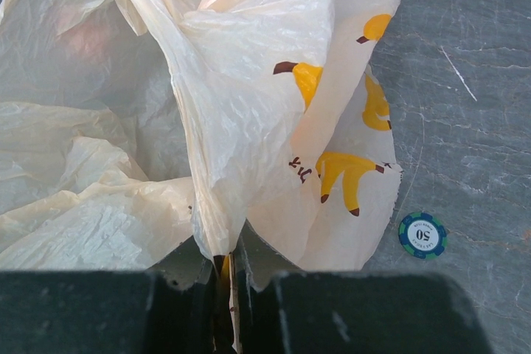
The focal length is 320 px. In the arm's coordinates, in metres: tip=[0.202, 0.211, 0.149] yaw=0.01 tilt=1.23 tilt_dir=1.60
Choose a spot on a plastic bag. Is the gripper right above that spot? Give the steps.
Plastic bag: pixel (131, 118)
Where the gripper would land: (226, 214)
Offset right in the picture ≈ -0.100 m
Offset up in the picture ≈ 0.126 m
Picture right, in the arm's axes = (cos(yaw), sin(yaw)) = (cos(0.01), sin(0.01)) = (1.000, 0.010)
Picture up, in the arm's axes = (-sin(yaw), cos(yaw)) = (-0.010, 1.000)
Move = offset right × picture right + offset up × picture up = -0.100 × (1.000, 0.010) + 0.126 × (-0.010, 1.000) = (-0.101, 0.125) m
Goal = tip + move = (0.202, 0.211) + (-0.101, 0.125) = (0.101, 0.336) m
Length of the move = √((-0.101)² + 0.125²) = 0.161 m
Lined up (within 0.02 m)? 0.161 ≥ 0.02, so no
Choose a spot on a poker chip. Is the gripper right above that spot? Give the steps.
Poker chip: pixel (422, 228)
Where the gripper would land: (226, 214)
Offset right in the picture ≈ 0.163 m
Offset up in the picture ≈ 0.015 m, ignoring height (the point only appears below the landing spot because of the viewpoint)
Picture right, in the arm's axes = (cos(yaw), sin(yaw)) = (cos(0.01), sin(0.01)) = (1.000, 0.010)
Picture up, in the arm's axes = (-sin(yaw), cos(yaw)) = (-0.010, 1.000)
Move = offset right × picture right + offset up × picture up = 0.163 × (1.000, 0.010) + 0.015 × (-0.010, 1.000) = (0.163, 0.017) m
Goal = tip + move = (0.202, 0.211) + (0.163, 0.017) = (0.365, 0.228) m
Length of the move = √(0.163² + 0.017²) = 0.164 m
Lined up (within 0.02 m)? 0.164 ≥ 0.02, so no
